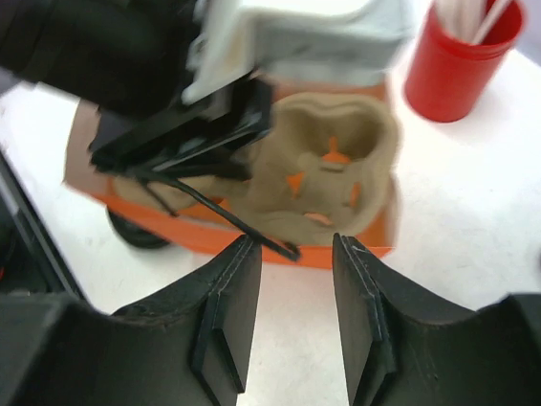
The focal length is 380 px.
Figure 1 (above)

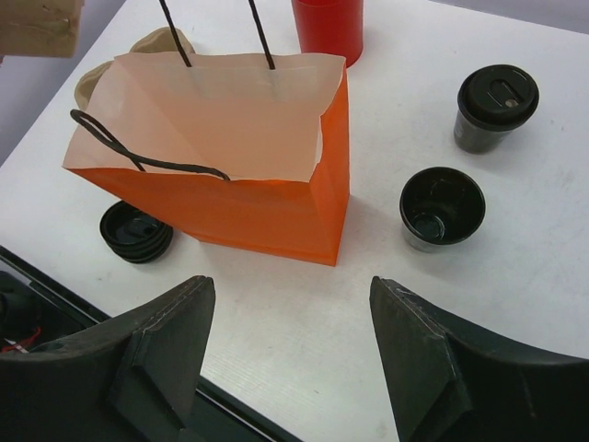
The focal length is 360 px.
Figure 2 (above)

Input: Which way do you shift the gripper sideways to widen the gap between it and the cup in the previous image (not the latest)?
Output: Left.
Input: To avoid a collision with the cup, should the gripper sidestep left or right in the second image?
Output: Left.
